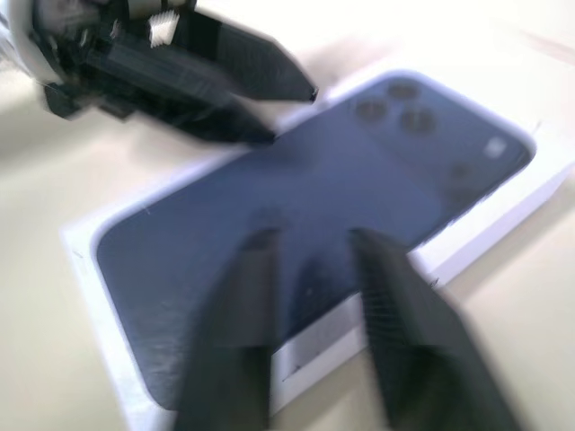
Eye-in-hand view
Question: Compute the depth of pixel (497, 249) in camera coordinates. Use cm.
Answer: Pixel (497, 249) sits about 13.7 centimeters away.

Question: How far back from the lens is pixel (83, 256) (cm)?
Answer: 12.0 centimeters.

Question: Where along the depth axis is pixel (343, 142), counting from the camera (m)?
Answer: Depth: 0.137 meters.

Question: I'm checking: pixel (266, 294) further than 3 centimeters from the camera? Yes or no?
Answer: yes

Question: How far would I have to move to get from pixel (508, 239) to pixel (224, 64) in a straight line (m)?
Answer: Looks like 0.142 meters.

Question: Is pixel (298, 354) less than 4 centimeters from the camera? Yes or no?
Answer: no

